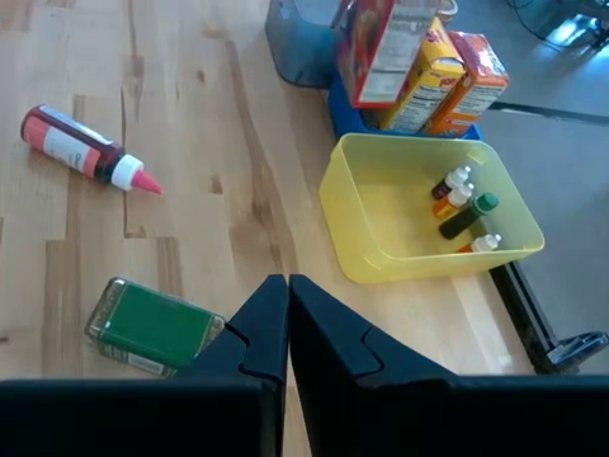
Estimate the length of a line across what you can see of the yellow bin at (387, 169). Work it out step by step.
Real size ≈ 18.9 cm
Edges: (325, 212), (518, 193)
Size in the image = sqrt((518 - 325)^2 + (212 - 193)^2) = 194 px
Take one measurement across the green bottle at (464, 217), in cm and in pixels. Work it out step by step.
Real size ≈ 6.4 cm
Edges: (443, 234), (495, 195)
Size in the image = sqrt((495 - 443)^2 + (234 - 195)^2) = 65 px
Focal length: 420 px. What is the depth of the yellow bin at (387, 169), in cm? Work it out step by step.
Distance from the camera = focal length * real size / size in the image = 420 * 18.9 / 194 = 40.9 cm
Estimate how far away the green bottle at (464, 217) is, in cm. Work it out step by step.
Distance from the camera = focal length * real size / size in the image = 420 * 6.4 / 65 = 41.4 cm
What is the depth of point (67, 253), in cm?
31.3
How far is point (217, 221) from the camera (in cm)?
36.4
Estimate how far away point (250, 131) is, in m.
0.43
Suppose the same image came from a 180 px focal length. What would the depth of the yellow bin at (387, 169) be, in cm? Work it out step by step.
Distance from the camera = focal length * real size / size in the image = 180 * 18.9 / 194 = 17.5 cm
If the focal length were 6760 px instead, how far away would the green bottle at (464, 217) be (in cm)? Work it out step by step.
Distance from the camera = focal length * real size / size in the image = 6760 * 6.4 / 65 = 665.6 cm
